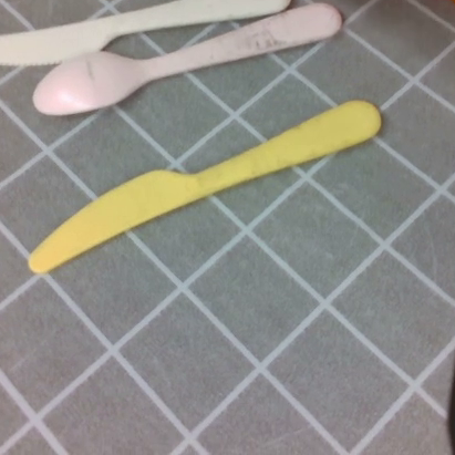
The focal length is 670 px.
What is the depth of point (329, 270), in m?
0.301
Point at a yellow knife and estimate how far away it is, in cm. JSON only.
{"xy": [154, 194], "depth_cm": 31.4}
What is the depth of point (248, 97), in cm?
34.1
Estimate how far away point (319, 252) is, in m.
0.304
